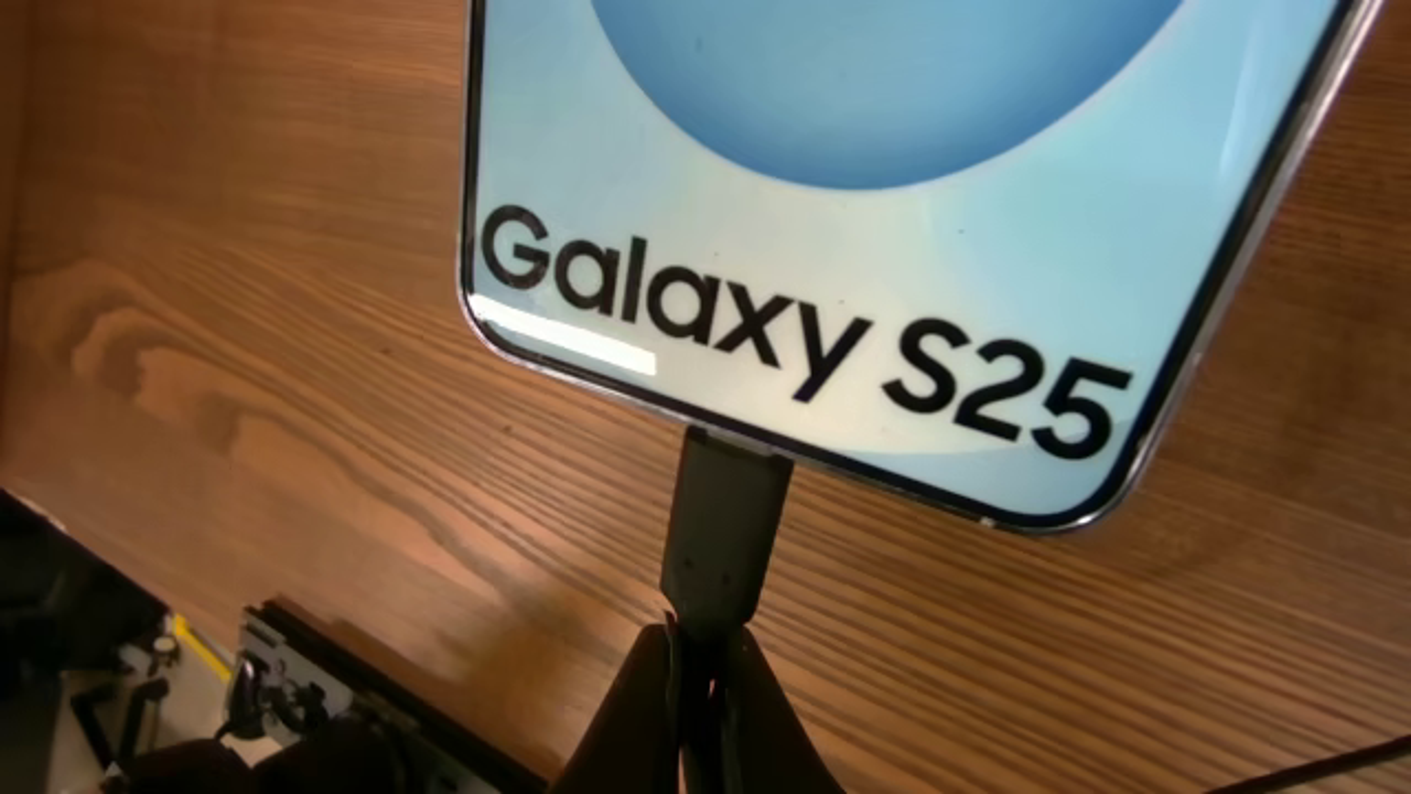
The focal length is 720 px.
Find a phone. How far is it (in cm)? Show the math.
Location: (865, 228)
Edge pixels: (459, 266), (1244, 266)
Apparent span = 1244 - 459 = 785 px
True span ≈ 6.8 cm
Distance from the camera = focal length · true span / apparent span = 720 · 6.8 / 785 = 6.2 cm
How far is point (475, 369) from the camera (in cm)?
40.3
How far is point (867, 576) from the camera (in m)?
0.31
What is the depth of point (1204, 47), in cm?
4.7
